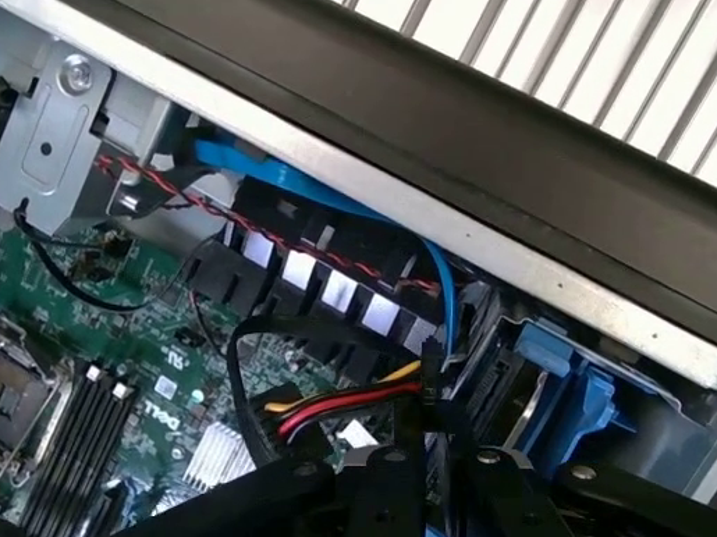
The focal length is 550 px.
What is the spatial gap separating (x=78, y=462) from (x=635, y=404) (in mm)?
345

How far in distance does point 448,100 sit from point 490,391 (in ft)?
0.294

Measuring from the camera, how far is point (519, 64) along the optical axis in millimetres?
311

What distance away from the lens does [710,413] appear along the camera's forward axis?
15.1 centimetres

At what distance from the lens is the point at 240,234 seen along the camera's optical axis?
0.250 meters

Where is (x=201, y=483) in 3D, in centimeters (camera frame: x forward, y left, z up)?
(34.8, 9.8, -13.5)

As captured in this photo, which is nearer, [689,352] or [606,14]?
[689,352]

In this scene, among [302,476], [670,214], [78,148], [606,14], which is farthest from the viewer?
[606,14]

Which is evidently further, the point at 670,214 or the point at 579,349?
the point at 579,349

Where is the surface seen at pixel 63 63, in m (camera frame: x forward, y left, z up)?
(0.259, 0.137, 0.095)

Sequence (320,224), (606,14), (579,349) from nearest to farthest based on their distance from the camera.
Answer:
(579,349)
(320,224)
(606,14)

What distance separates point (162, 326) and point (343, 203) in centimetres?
22.1

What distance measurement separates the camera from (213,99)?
16.7cm

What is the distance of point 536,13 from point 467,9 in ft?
0.131

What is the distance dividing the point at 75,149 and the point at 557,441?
244mm

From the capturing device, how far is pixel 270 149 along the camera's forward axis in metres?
0.164

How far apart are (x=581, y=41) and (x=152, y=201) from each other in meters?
0.248

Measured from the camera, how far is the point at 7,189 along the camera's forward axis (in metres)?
0.269

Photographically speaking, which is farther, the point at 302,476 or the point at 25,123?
the point at 25,123

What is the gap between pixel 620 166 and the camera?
5.61 inches

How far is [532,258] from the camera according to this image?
5.81 inches

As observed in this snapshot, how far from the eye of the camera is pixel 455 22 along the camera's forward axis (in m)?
0.317

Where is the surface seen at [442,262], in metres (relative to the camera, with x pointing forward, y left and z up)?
(0.204, -0.031, 0.002)
